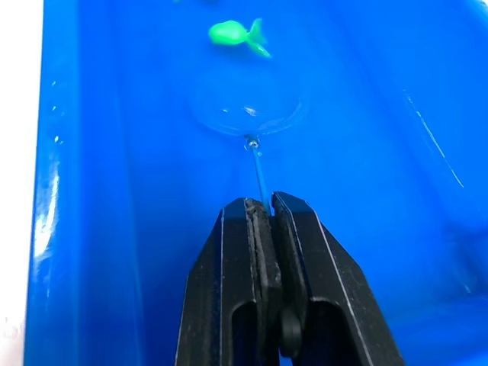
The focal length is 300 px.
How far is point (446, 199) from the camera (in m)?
0.16
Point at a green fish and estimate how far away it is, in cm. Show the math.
Pixel: (227, 33)
Edge pixels: (213, 42), (264, 38)
Apparent span = sqrt((264 - 213)^2 + (42 - 38)^2) = 51 px
Actual span: about 3.2 cm
Distance = focal length * actual span / apparent span = 300 * 3.2 / 51 = 18.8 cm
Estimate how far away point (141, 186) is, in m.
0.13
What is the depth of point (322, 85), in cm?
18.3
